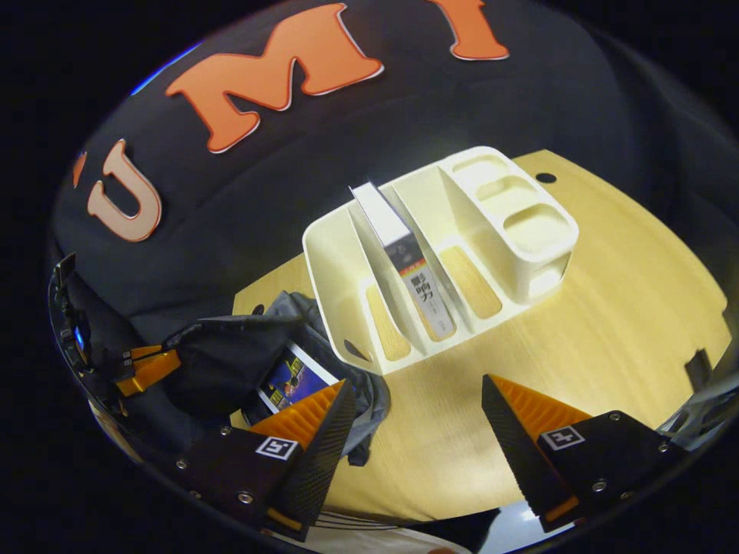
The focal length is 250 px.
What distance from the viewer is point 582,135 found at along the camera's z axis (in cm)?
36.7

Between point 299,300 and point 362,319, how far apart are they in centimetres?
16.9

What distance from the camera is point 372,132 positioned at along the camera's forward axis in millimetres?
396

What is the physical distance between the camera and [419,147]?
17.60 inches

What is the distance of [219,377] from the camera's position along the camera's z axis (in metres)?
0.32

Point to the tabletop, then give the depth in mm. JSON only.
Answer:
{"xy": [606, 308], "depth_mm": 239}

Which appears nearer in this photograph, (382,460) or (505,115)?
(382,460)

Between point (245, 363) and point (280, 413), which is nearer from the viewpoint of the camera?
point (280, 413)

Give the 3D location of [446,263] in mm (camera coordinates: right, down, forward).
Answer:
(144, -29, 444)

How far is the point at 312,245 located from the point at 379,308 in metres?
0.18

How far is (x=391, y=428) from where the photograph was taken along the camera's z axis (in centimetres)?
30.9

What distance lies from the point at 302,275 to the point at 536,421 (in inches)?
23.08

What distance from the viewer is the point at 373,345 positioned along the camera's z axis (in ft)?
1.34

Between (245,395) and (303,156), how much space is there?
53.5 centimetres

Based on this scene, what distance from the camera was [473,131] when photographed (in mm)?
425

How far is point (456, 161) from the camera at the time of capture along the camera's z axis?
0.33 meters

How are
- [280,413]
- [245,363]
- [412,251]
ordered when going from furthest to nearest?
[245,363], [412,251], [280,413]

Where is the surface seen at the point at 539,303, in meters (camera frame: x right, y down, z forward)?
(0.255, 0.045, 0.307)
